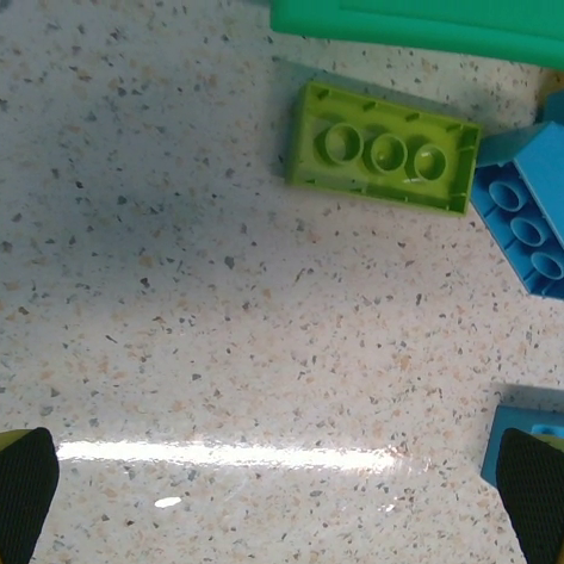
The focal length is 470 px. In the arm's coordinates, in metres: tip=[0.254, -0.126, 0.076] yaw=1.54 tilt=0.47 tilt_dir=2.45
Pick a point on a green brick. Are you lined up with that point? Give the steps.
Green brick: pixel (382, 149)
Spot straight below the gripper: (219, 366)
Offset right in the picture ≈ 0.054 m
Offset up in the picture ≈ 0.072 m
Picture right, in the arm's axes = (cos(yaw), sin(yaw)) = (cos(1.54), sin(1.54)) = (0.031, 1.000)
Picture up, in the arm's axes = (-sin(yaw), cos(yaw)) = (-1.000, 0.031)
Move = offset right × picture right + offset up × picture up = 0.054 × (0.031, 1.000) + 0.072 × (-1.000, 0.031) = (-0.070, 0.056) m
Goal = tip + move = (0.254, -0.126) + (-0.070, 0.056) = (0.184, -0.070) m
Length of the move = √((-0.070)² + 0.056²) = 0.090 m
Lined up (within 0.02 m)? 0.090 ≥ 0.02, so no
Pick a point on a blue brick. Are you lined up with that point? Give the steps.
Blue brick: pixel (551, 215)
Spot straight below the gripper: (219, 366)
Offset right in the picture ≈ 0.103 m
Offset up in the picture ≈ 0.050 m
Picture right, in the arm's axes = (cos(yaw), sin(yaw)) = (cos(1.54), sin(1.54)) = (0.031, 1.000)
Picture up, in the arm's axes = (-sin(yaw), cos(yaw)) = (-1.000, 0.031)
Move = offset right × picture right + offset up × picture up = 0.103 × (0.031, 1.000) + 0.050 × (-1.000, 0.031) = (-0.047, 0.105) m
Goal = tip + move = (0.254, -0.126) + (-0.047, 0.105) = (0.207, -0.021) m
Length of the move = √((-0.047)² + 0.105²) = 0.115 m
Lined up (within 0.02 m)? 0.115 ≥ 0.02, so no
